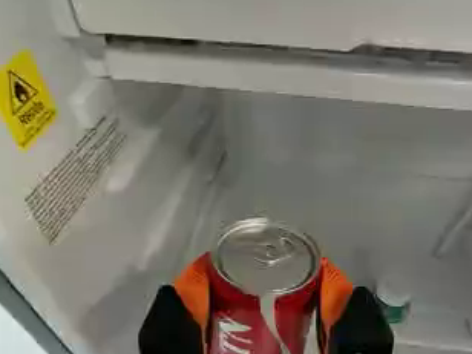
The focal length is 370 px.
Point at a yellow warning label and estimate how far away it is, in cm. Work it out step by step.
Location: (17, 89)
Edges: (5, 66), (42, 129)
Size in the image = sqrt((42 - 5)^2 + (129 - 66)^2) = 73 px
Physical size ≈ 3.0 cm
Distance = focal length * physical size / size in the image = 370 * 3.0 / 73 = 15.2 cm
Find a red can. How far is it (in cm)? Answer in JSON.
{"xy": [265, 261], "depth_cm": 18.0}
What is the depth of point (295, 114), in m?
0.49
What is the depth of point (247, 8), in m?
0.15
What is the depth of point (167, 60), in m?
0.18
